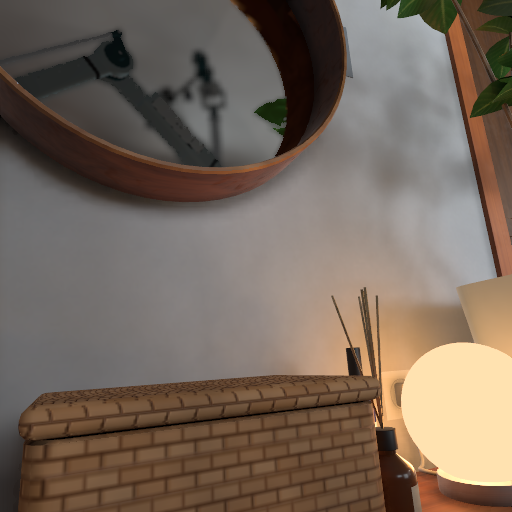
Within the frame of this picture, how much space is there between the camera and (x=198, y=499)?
26.5 centimetres

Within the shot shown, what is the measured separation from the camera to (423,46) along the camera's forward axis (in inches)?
39.36

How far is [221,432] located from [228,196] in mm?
425

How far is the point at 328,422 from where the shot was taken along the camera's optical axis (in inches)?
12.57

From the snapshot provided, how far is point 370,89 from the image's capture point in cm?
87.2

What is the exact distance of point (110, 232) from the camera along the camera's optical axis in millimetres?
558

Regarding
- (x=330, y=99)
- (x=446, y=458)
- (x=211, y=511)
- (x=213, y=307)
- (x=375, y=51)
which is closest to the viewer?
(x=211, y=511)

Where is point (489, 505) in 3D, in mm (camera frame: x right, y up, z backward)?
(272, -291, -468)

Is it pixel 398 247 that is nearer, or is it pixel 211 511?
pixel 211 511

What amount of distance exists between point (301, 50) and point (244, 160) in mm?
297

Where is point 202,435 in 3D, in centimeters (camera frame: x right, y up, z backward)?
(-3.7, -12.4, -27.6)

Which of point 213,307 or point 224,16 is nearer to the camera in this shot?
point 213,307

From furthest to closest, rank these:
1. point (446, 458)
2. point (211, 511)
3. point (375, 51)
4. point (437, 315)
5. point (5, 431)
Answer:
point (375, 51), point (437, 315), point (446, 458), point (5, 431), point (211, 511)

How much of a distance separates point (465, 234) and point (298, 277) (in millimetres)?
451

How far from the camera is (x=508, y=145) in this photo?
1312 mm

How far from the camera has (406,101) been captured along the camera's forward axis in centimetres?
91.4

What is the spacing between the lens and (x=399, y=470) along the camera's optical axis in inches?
16.01

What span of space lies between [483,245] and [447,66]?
47.6 cm

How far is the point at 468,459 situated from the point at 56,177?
0.629 metres

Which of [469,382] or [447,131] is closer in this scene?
[469,382]

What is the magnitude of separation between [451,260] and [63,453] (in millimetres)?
804

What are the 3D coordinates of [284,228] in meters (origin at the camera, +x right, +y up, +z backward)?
(0.048, 0.047, -0.683)

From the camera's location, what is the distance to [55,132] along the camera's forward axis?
48.5 centimetres
